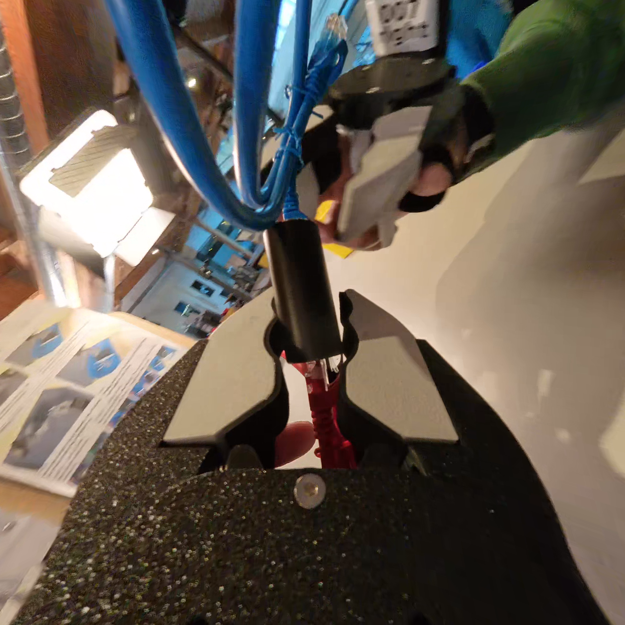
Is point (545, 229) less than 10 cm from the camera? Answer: no
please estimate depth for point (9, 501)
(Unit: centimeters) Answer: About 39.2 cm from the camera.
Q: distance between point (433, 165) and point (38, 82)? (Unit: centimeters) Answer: Just about 313.4 cm.
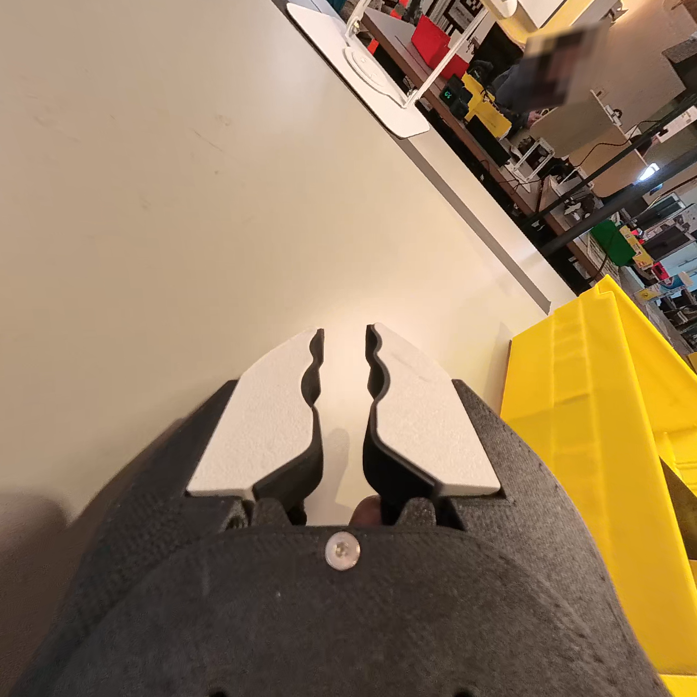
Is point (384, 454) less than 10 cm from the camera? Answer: yes
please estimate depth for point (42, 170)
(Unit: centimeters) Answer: About 14.4 cm from the camera.
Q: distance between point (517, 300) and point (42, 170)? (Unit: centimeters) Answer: Just about 46.5 cm.
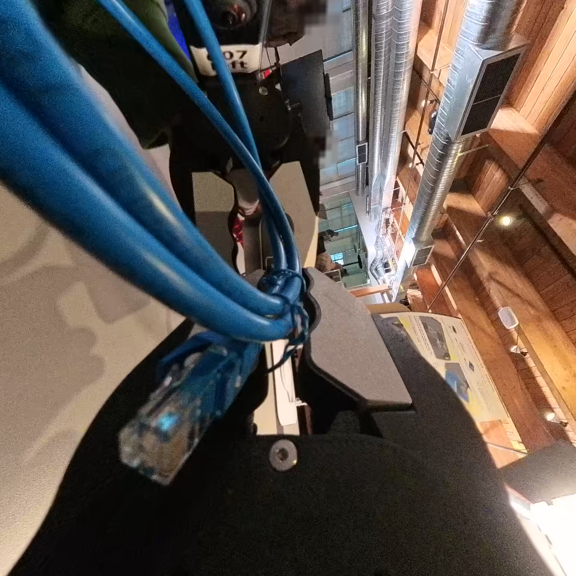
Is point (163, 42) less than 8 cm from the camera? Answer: no
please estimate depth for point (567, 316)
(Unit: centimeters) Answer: About 268.6 cm from the camera.
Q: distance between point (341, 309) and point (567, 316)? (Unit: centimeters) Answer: Just about 404.1 cm.
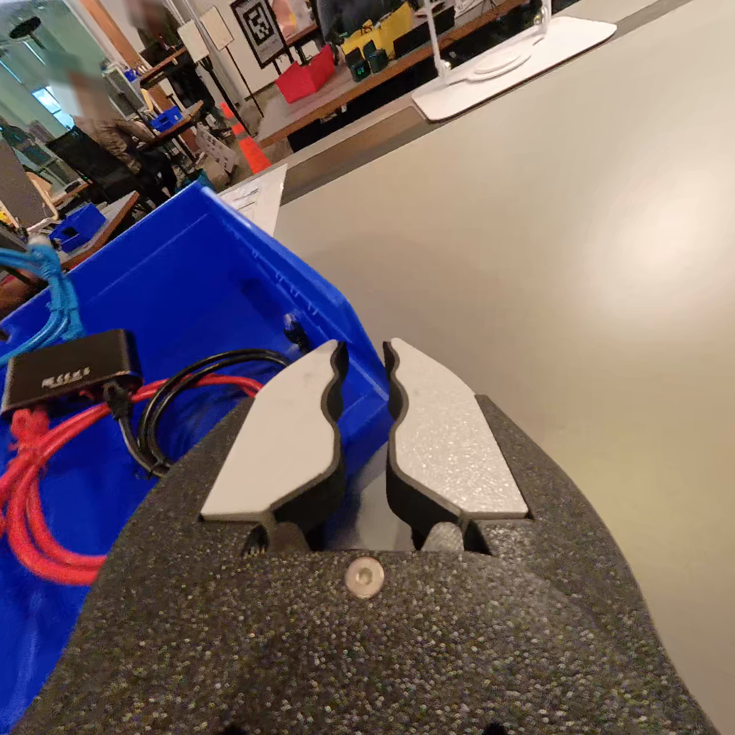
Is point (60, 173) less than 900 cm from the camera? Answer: yes
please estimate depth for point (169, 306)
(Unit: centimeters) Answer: About 32.4 cm from the camera.
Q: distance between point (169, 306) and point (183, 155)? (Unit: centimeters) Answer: Just about 630.9 cm.
